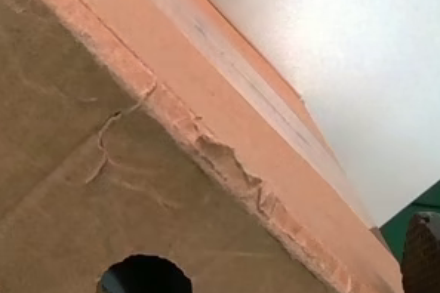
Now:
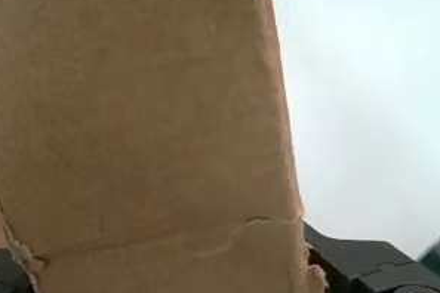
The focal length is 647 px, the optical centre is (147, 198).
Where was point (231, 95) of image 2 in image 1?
moved
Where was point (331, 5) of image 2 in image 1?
out of view
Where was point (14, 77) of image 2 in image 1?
moved
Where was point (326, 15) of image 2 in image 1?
out of view
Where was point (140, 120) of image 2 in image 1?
moved
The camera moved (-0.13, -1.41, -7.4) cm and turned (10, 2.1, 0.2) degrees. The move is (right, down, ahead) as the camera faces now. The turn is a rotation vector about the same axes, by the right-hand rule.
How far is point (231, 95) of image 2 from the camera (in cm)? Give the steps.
Same point in image 1: it moved, so can't triangulate
Estimated depth ≈ 10.7 cm
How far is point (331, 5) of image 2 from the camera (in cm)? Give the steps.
Same point in image 1: out of view, so can't triangulate
Estimated depth ≈ 39.3 cm
